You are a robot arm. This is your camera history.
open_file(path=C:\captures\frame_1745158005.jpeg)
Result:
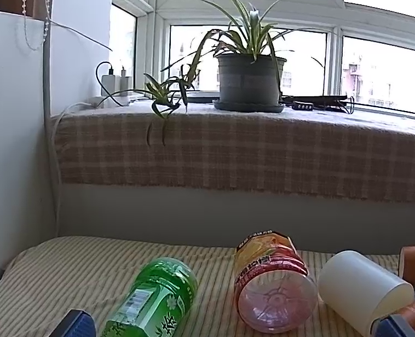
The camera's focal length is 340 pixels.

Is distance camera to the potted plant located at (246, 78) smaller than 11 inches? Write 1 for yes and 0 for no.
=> 0
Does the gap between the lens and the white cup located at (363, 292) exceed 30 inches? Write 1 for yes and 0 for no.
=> 0
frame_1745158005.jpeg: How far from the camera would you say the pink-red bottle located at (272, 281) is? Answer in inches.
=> The camera is 11.9 inches from the pink-red bottle located at (272, 281).
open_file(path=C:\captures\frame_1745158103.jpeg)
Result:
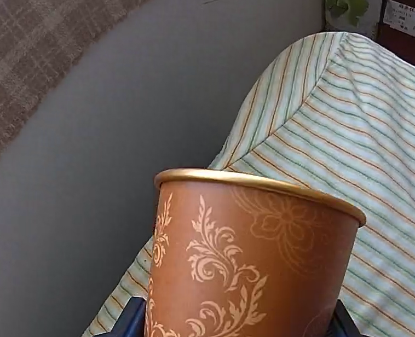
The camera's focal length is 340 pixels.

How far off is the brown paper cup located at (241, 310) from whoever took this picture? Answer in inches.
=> Its depth is about 2.9 inches.
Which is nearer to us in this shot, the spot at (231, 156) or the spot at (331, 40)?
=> Looks like the spot at (231, 156).
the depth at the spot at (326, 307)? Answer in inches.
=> That's 3.3 inches.
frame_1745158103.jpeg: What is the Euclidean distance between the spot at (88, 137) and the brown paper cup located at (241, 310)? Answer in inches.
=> Around 8.8 inches, point to point.
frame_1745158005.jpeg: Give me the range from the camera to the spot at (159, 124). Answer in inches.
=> 23.0 inches from the camera.
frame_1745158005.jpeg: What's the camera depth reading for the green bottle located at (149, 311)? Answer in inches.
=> About 10.7 inches from the camera.
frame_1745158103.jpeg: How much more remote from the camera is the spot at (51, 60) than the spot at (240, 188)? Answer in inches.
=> The spot at (51, 60) is farther by 5.1 inches.
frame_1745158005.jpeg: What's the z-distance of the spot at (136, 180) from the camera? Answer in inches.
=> 24.1 inches from the camera.
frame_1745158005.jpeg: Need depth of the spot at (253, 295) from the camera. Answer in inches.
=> The depth is 12.0 inches.
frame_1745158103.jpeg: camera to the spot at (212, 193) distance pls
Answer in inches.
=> Estimated at 3.2 inches.
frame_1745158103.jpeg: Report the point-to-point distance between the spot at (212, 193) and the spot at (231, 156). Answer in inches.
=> About 5.4 inches.
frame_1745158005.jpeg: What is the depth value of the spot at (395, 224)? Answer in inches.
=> Estimated at 22.2 inches.
